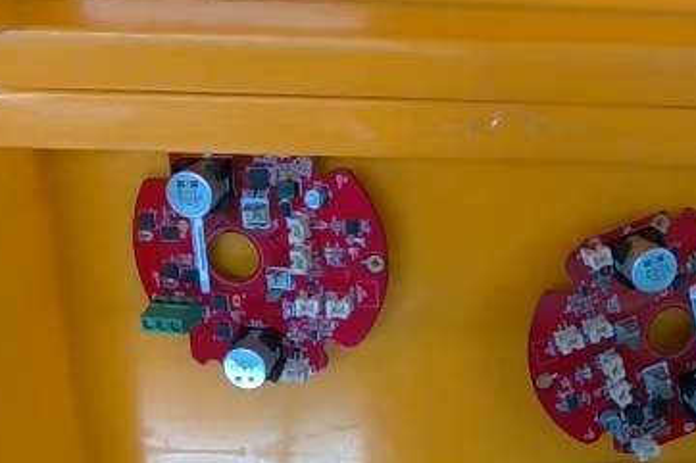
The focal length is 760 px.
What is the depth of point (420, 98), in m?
0.189
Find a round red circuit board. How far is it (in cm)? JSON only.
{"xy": [318, 275], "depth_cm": 25.8}
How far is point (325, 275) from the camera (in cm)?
25.8
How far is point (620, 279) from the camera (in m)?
0.262
